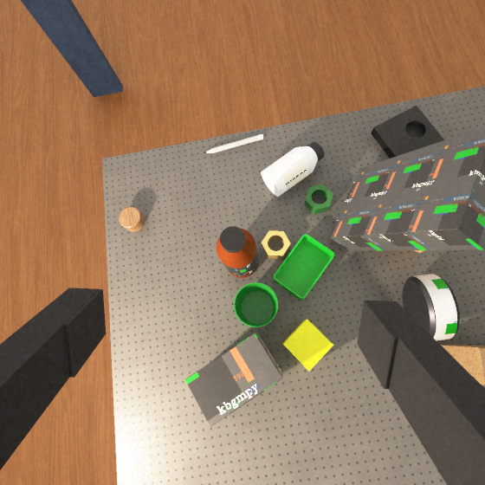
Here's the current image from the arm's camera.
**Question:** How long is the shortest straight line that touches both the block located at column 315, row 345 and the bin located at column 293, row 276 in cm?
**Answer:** 3.0

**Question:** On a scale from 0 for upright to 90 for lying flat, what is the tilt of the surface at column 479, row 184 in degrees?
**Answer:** 61

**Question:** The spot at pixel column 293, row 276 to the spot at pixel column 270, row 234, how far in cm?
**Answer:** 7.3

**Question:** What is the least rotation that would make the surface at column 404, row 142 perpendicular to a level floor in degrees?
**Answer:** 90

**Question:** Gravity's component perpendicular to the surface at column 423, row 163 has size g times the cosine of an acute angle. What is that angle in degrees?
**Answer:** 60

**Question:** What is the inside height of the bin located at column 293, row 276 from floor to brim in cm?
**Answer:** 2.0

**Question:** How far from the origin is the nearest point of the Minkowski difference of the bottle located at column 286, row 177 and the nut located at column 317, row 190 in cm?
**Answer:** 1.7

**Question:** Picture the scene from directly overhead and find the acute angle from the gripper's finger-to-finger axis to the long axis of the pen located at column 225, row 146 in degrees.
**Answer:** 17

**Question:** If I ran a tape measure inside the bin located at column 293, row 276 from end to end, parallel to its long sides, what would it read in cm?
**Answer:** 8.0

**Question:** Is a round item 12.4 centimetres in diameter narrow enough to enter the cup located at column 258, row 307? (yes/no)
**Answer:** No

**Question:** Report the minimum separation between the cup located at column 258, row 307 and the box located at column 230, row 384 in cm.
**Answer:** 0.8

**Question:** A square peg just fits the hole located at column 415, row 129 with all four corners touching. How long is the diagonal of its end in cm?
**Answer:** 3.1

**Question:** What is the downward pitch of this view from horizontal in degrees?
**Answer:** 74

